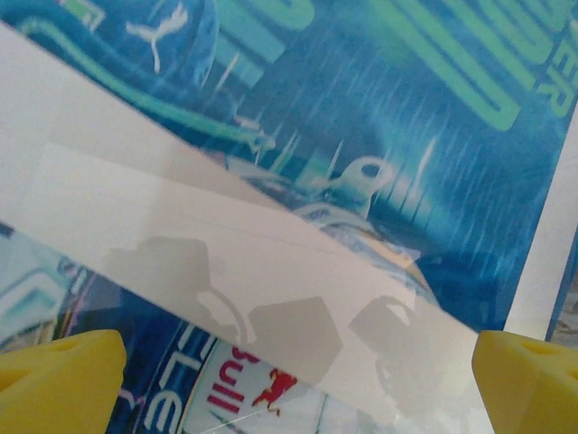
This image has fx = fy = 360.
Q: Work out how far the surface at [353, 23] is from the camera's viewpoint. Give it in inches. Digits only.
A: 6.1
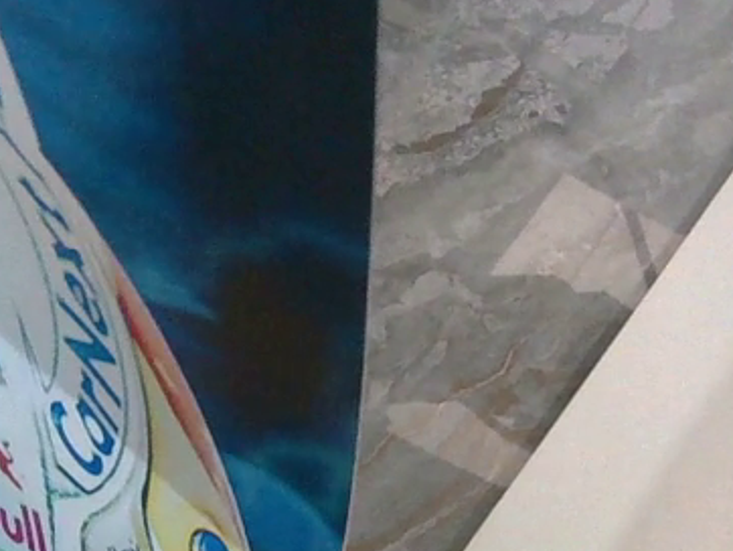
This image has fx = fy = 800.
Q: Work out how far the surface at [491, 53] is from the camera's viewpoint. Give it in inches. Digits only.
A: 8.5
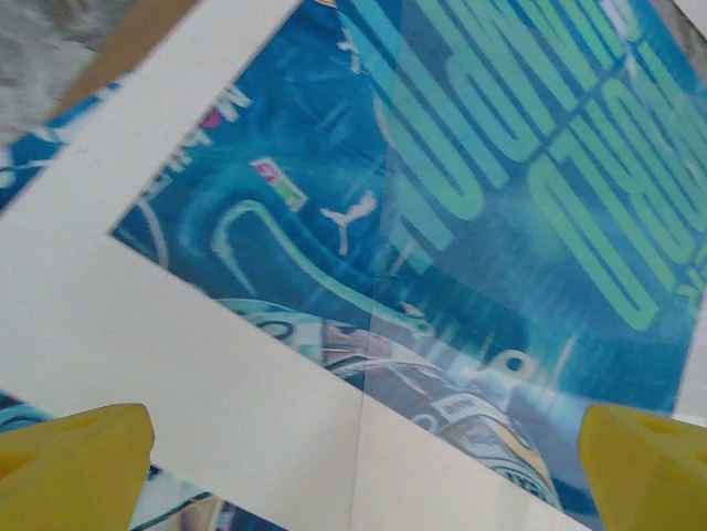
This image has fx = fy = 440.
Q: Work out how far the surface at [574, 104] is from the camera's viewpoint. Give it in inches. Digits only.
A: 8.8
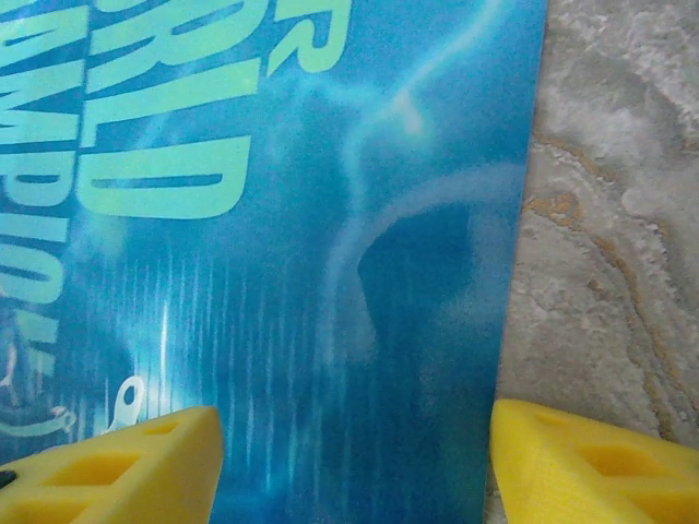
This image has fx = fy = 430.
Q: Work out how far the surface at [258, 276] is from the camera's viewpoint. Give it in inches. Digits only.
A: 5.0
